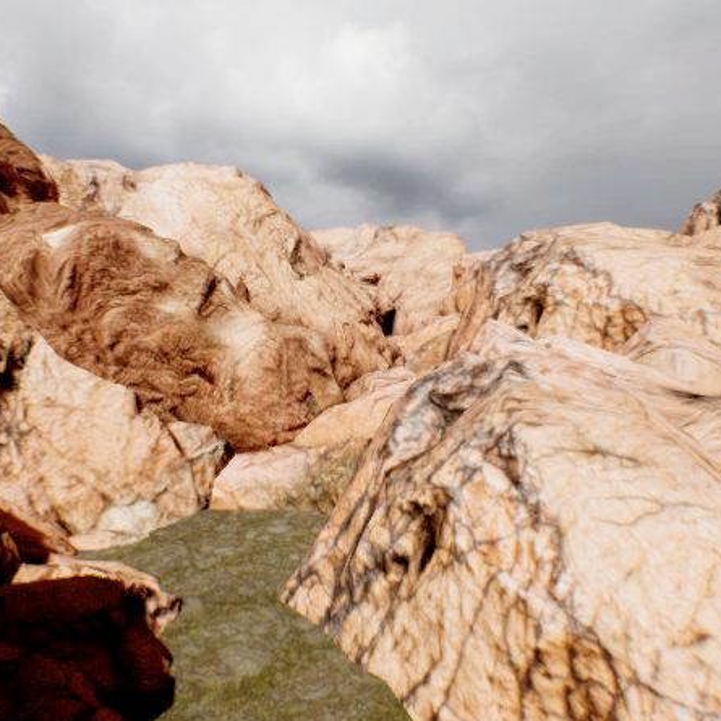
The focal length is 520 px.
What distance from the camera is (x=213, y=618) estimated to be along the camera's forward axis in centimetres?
1465

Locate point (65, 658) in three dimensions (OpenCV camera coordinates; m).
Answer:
(-6.44, 6.41, 11.56)

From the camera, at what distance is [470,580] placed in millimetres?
11015

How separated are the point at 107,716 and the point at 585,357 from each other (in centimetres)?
2170

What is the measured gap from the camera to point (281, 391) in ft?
92.3

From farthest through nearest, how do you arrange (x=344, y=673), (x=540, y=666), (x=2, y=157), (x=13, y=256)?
1. (x=2, y=157)
2. (x=13, y=256)
3. (x=344, y=673)
4. (x=540, y=666)

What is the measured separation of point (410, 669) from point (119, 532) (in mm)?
13592

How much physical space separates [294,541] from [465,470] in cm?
1052

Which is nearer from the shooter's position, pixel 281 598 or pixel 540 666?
pixel 540 666

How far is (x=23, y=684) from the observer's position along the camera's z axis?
1054cm

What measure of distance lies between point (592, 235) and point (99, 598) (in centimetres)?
3849

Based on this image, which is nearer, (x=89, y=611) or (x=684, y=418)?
(x=89, y=611)

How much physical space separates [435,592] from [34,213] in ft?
106

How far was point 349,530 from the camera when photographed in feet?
49.9

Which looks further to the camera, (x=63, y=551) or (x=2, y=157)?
(x=2, y=157)

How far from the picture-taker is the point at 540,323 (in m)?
34.6

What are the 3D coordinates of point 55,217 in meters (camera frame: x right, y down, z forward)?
(-17.19, -8.07, 27.54)

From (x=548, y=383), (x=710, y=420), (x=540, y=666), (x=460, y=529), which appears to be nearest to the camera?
(x=540, y=666)

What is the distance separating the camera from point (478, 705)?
34.3 feet

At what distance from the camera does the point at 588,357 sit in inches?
959

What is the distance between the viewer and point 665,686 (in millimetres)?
9008

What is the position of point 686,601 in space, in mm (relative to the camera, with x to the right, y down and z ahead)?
(5372, 3944, 9418)

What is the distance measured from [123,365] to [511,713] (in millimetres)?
21536
